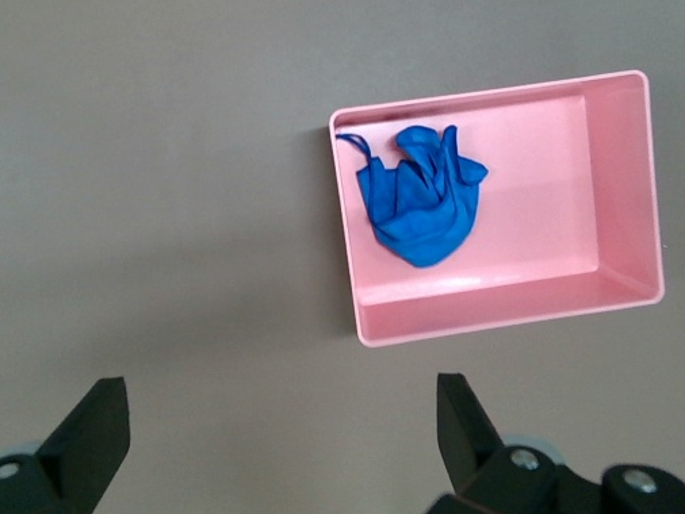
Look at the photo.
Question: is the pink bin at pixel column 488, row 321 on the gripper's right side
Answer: yes

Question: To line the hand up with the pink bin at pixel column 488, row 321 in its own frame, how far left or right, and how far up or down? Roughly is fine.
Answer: Move 0.19 meters to the right and 0.12 meters down.

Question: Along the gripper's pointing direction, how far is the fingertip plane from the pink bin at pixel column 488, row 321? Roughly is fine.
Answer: Around 0.37 meters to go.

